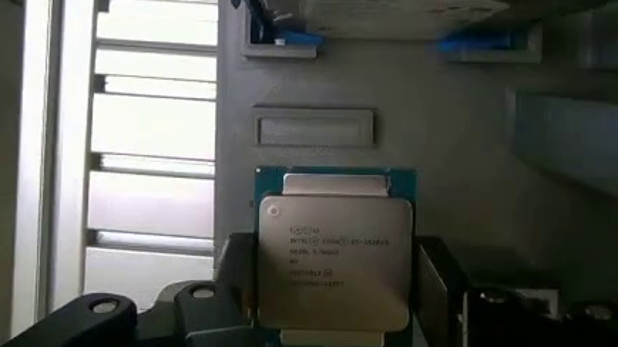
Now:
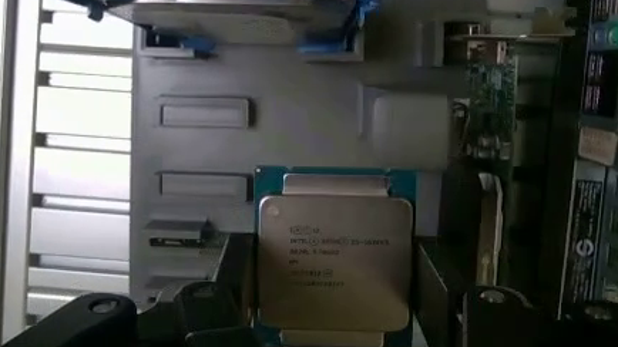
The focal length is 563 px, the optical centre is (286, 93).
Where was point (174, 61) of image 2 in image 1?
[275, 62]
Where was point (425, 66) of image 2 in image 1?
[596, 68]
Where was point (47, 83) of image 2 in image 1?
[103, 88]
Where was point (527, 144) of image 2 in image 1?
out of view
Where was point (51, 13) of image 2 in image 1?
[108, 0]
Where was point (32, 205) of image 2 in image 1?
[86, 243]
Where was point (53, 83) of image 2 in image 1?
[110, 88]
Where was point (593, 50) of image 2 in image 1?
out of view
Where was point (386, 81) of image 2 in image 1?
[544, 87]
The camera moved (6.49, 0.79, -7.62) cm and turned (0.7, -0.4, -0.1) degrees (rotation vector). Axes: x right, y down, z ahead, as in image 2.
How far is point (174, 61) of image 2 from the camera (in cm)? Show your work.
Same point in image 1: (275, 62)
Lens distortion: small
Without the rotation = (275, 62) rotated by (-0.7, 0.4, 0.1) degrees = (279, 69)
Shift in x = 279 − 174 = 105 px
Pixels from centre = 279 − 286 = -7 px
Depth = (focal length × move right − pixels from centre × move ahead) ÷ shift = (563 × 6.49 − (-7) × (-7.62)) ÷ 105 = (3653.87 − 53.34) ÷ 105 = 3600.53 ÷ 105 = 34.3 cm
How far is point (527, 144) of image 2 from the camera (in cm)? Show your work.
Same point in image 1: out of view, so can't triangulate
Depth by eye ≈ 34.4 cm
